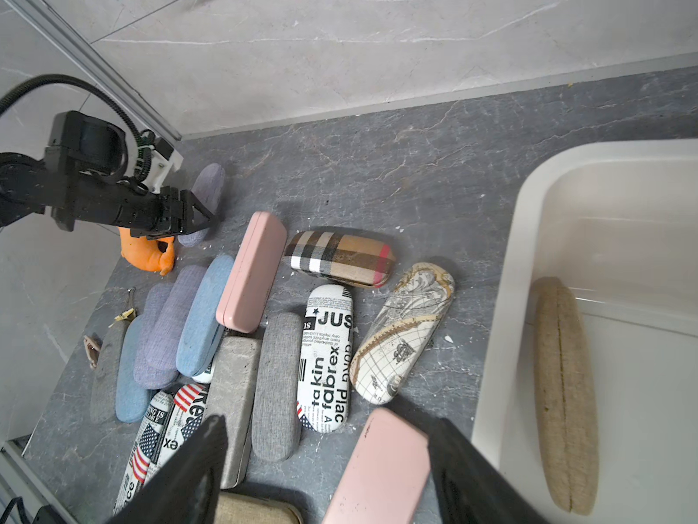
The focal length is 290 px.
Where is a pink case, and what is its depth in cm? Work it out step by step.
Position in the image: (246, 293)
Opposite edges: (234, 329), (272, 214)
Apparent span = sqrt((272 - 234)^2 + (329 - 214)^2) = 121 px
Real span: about 15.8 cm
Depth = focal length * real span / apparent span = 290 * 15.8 / 121 = 37.9 cm
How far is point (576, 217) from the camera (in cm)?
20.3
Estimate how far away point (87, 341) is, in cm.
58.7
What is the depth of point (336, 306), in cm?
35.9
